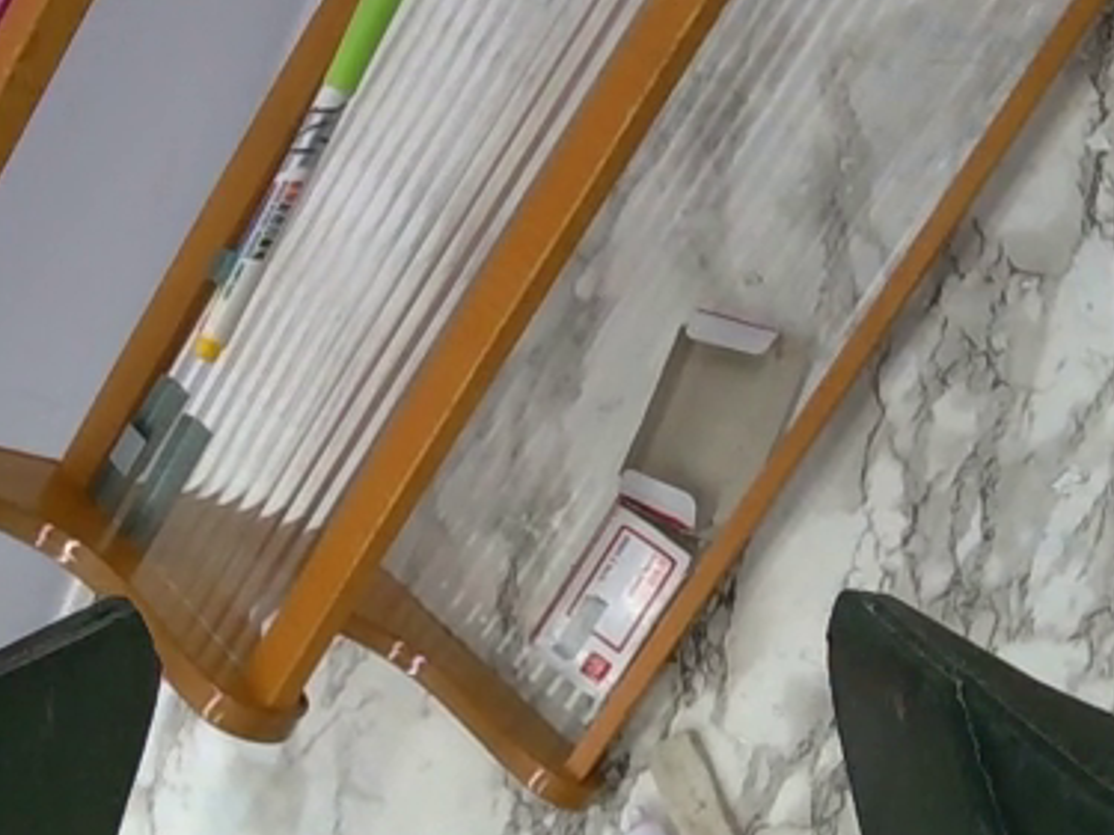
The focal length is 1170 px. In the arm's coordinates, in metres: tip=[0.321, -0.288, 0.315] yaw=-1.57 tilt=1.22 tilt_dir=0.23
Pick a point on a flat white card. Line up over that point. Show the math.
Flat white card: pixel (616, 586)
Spot straight below the gripper: (983, 732)
Gap right in the image ≈ -0.125 m
Gap up in the image ≈ 0.059 m
Image right, in the arm's axes = (cos(yaw), sin(yaw)) = (cos(-1.57), sin(-1.57)) = (0.001, -1.000)
Image up, in the arm's axes = (-sin(yaw), cos(yaw)) = (1.000, 0.001)
Move = gap right × image right + gap up × image up = -0.125 × (0.001, -1.000) + 0.059 × (1.000, 0.001) = (0.059, 0.125) m
Goal = tip + move = (0.321, -0.288) + (0.059, 0.125) = (0.380, -0.163) m
Distance to move = √(0.059² + 0.125²) = 0.138 m
Lined up before moving (within 0.02 m)? 0.138 ≥ 0.02, so no
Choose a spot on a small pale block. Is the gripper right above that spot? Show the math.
Small pale block: pixel (699, 803)
Spot straight below the gripper: (983, 732)
Gap right in the image ≈ -0.101 m
Gap up in the image ≈ -0.022 m
Image right, in the arm's axes = (cos(yaw), sin(yaw)) = (cos(-1.57), sin(-1.57)) = (0.001, -1.000)
Image up, in the arm's axes = (-sin(yaw), cos(yaw)) = (1.000, 0.001)
Move = gap right × image right + gap up × image up = -0.101 × (0.001, -1.000) + (-0.022) × (1.000, 0.001) = (-0.022, 0.101) m
Goal = tip + move = (0.321, -0.288) + (-0.022, 0.101) = (0.299, -0.187) m
Distance to move = √((-0.022)² + 0.101²) = 0.103 m
Lined up (within 0.02 m)? 0.103 ≥ 0.02, so no
